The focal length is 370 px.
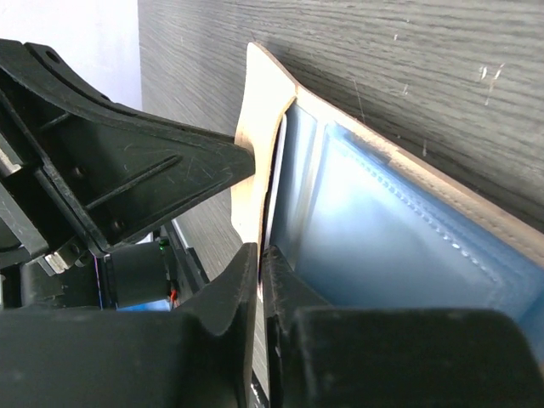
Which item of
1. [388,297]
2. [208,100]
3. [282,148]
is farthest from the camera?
[208,100]

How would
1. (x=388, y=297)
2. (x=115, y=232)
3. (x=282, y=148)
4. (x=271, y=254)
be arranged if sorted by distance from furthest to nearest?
(x=115, y=232) → (x=282, y=148) → (x=271, y=254) → (x=388, y=297)

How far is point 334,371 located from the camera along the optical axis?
30 millimetres

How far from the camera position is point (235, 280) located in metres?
0.101

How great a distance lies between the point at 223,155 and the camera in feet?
0.564

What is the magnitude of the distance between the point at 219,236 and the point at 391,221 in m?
0.175

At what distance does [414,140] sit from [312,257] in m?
0.060

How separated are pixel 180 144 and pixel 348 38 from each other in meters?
0.088

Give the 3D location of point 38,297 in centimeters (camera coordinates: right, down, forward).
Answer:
(-19.2, 7.7, 29.5)

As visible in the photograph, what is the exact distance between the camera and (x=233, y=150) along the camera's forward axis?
0.563ft

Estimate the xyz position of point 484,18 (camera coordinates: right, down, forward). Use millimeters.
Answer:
(44, -39, 78)

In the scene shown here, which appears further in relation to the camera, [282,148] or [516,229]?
[282,148]

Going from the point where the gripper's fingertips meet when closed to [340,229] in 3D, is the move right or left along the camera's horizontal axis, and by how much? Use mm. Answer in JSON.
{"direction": "right", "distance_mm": 29}

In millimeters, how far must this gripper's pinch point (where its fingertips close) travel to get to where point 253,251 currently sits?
15

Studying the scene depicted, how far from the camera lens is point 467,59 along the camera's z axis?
0.269 feet

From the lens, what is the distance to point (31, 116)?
151 millimetres

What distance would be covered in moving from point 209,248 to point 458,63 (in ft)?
0.770

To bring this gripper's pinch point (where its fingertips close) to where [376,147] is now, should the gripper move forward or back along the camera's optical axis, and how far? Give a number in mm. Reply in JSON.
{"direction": "back", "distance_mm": 46}

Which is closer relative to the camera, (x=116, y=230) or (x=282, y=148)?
(x=282, y=148)

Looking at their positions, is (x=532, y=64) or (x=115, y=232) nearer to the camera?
(x=532, y=64)

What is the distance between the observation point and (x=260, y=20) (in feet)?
0.549

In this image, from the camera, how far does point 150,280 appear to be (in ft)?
1.161

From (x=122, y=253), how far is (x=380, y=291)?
11.99 inches

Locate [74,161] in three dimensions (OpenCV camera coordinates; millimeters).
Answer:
(-89, -19, 162)

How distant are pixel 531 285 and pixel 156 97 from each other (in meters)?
0.401

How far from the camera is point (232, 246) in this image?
0.238 m

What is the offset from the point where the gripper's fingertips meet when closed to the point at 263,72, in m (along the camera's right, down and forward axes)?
(0.003, -0.074, 0.002)
